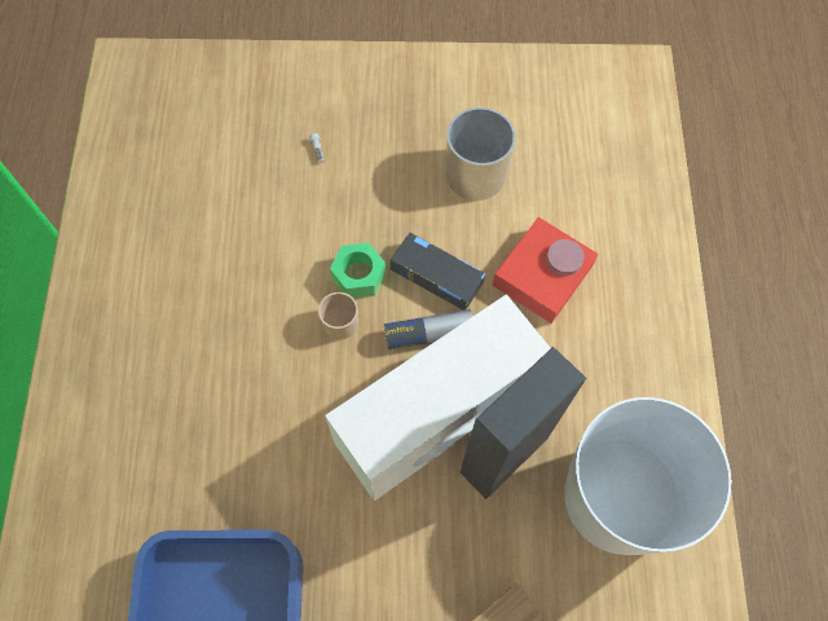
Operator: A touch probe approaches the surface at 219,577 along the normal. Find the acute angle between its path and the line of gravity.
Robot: 0°
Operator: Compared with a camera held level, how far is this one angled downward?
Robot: 67°
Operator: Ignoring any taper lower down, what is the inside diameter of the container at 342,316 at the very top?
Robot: 2.8 cm
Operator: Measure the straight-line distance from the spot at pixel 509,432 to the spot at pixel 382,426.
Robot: 10.8 cm
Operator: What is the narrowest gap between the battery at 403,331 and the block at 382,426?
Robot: 0.6 cm
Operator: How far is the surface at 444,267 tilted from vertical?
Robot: 90°
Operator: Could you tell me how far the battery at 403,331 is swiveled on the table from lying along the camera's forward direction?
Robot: 78°
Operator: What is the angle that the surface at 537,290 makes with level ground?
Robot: 1°
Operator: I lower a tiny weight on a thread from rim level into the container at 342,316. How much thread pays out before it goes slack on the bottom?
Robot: 2.2 cm
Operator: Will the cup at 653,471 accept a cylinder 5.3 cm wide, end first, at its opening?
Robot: yes
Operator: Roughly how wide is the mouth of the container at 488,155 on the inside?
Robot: 5.1 cm
